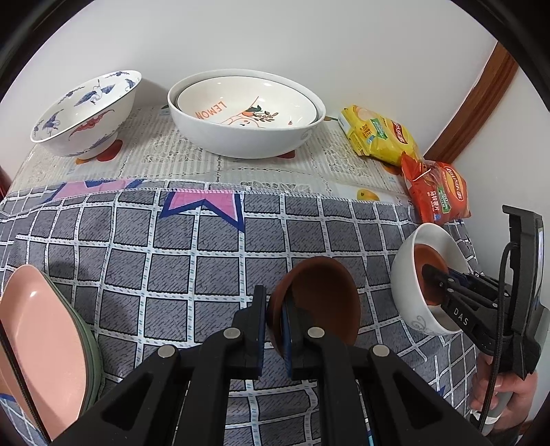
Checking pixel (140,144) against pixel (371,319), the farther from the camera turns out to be pixel (140,144).
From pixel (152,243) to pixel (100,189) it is 93 mm.
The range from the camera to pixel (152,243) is 167 mm.
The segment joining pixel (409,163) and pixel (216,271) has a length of 306 mm.
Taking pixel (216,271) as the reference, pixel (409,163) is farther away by 86 mm.
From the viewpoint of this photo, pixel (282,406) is 114 mm away.
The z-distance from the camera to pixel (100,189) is 165 mm.
